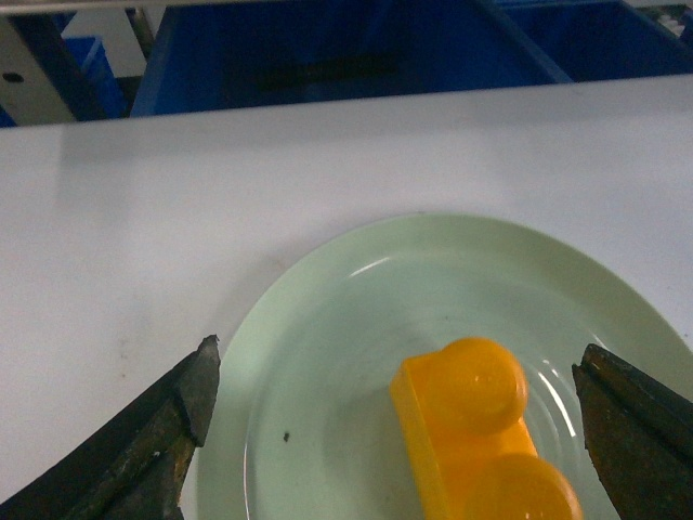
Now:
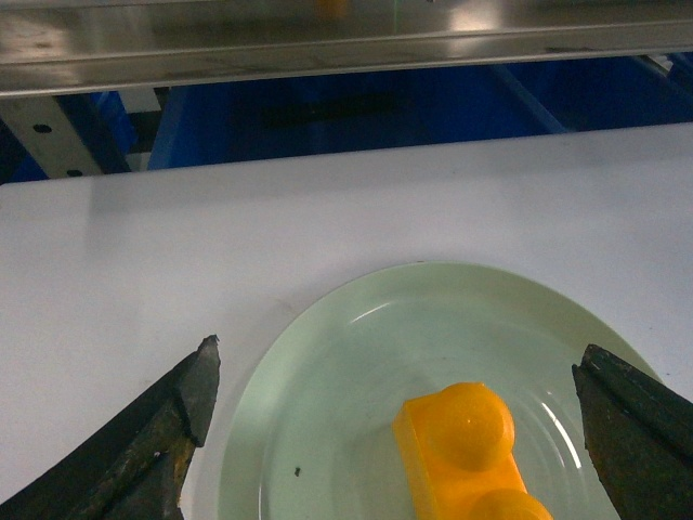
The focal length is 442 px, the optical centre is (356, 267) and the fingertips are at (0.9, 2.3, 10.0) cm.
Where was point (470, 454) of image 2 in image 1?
[477, 415]
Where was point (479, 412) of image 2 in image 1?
[488, 368]
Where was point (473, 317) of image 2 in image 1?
[477, 274]
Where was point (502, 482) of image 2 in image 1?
[513, 446]
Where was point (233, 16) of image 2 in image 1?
out of view
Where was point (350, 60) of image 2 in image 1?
out of view
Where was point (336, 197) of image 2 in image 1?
[330, 147]
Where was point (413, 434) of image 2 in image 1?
[413, 396]
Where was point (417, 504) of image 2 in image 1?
[417, 471]
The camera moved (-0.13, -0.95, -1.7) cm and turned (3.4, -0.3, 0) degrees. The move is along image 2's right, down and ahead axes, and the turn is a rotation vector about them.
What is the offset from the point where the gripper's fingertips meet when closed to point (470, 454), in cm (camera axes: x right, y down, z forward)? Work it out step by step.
Same point in image 1: (477, 415)
Lens distortion: small
Corrected for the turn = (477, 415) rotated by (-3.4, 0.3, 0) degrees = (482, 445)
Disparity in x = 482 − 470 = 12 px
Pixels from centre = 482 − 356 = 126 px
Depth = (focal length × move right − pixels from centre × move ahead) / disparity = (442 × (-0.13) − 126 × (-1.7)) / 12 = (-57.46 − (-214.2)) / 12 = 156.74 / 12 = 13.1 cm
Right of the camera = (x − centre x) × depth / focal length = (470 − 356) × 13.1 / 442 = 3.4 cm
Down from the camera = (y − centre y) × depth / focal length = (454 − 267) × 13.1 / 442 = 5.5 cm
Offset = (right, down, depth) − fingertips = (3.4, 5.5, 13.1) − (0.9, 2.3, 10.0) = (2.5, 3.2, 3.1) cm
Is that point where the fingertips would close? no
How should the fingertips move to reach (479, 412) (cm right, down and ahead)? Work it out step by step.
Same point in image 1: (488, 368)
Lens distortion: small
Corrected for the turn = (488, 368) rotated by (-3.4, 0.3, 0) degrees = (493, 396)
Disparity in y = 396 − 412 = -16 px
Pixels from centre = 396 − 267 = 129 px
Depth = (focal length × move down − pixels from centre × move ahead) / disparity = (442 × (-0.95) − 129 × (-1.7)) / (-16) = (-419.9 − (-219.3)) / (-16) = -200.6 / (-16) = 12.5 cm
Right of the camera = (x − centre x) × depth / focal length = (479 − 356) × 12.5 / 442 = 3.5 cm
Down from the camera = (y − centre y) × depth / focal length = (412 − 267) × 12.5 / 442 = 4.1 cm
Offset = (right, down, depth) − fingertips = (3.5, 4.1, 12.5) − (0.9, 2.3, 10.0) = (2.6, 1.8, 2.5) cm
Is that point where the fingertips would close? no
